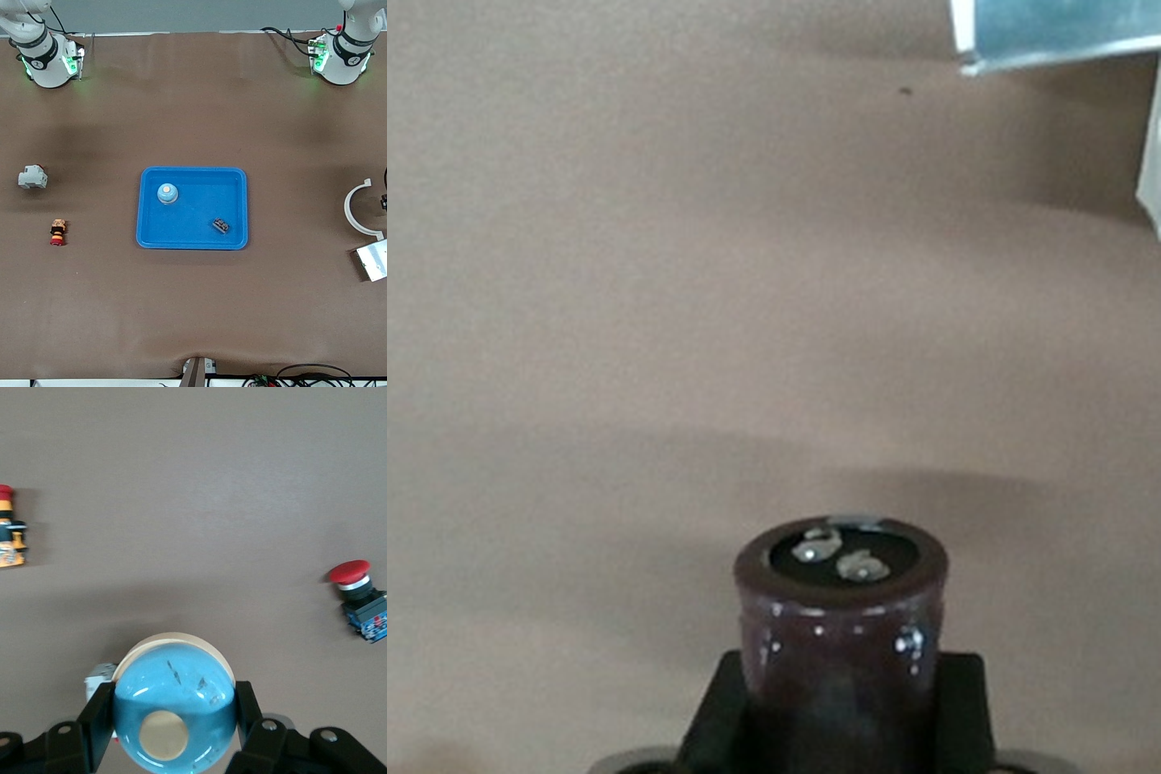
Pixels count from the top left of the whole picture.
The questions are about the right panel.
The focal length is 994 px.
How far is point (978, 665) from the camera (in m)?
0.155
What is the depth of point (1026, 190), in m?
0.161
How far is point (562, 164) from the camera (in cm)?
16.3
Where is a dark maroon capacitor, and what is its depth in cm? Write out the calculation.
Pixel: (838, 718)
Opposite edges: (759, 744), (929, 744)
Size in the image = 929 - 759 = 170 px
Real size ≈ 2.4 cm
Depth = focal length · real size / size in the image = 994 · 2.4 / 170 = 14.0 cm
